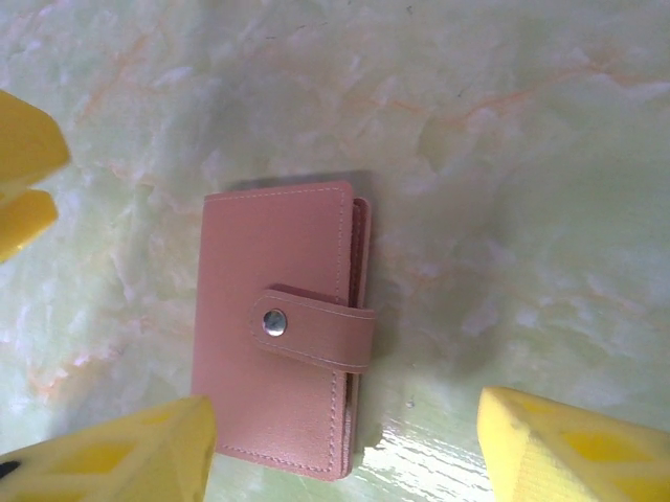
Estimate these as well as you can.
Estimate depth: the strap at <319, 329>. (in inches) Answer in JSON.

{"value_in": 5.5}

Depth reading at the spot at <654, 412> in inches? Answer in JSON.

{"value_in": 4.4}

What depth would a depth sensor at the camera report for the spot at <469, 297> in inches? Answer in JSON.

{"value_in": 5.5}

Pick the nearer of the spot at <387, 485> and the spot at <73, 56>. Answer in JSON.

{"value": "spot at <387, 485>"}

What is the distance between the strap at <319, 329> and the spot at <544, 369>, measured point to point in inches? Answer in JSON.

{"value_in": 2.9}

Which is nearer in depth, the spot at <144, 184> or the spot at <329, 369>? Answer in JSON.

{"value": "spot at <329, 369>"}

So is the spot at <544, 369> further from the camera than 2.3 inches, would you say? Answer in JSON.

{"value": true}

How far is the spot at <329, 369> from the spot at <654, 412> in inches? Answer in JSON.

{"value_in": 3.8}

